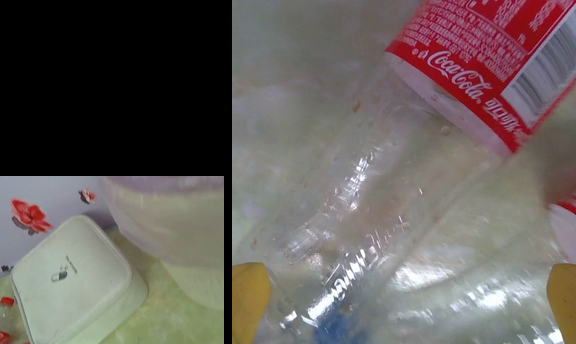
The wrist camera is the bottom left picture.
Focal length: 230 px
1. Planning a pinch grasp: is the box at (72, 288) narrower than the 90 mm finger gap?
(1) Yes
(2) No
(2)
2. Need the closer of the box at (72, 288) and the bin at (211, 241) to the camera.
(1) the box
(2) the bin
(2)
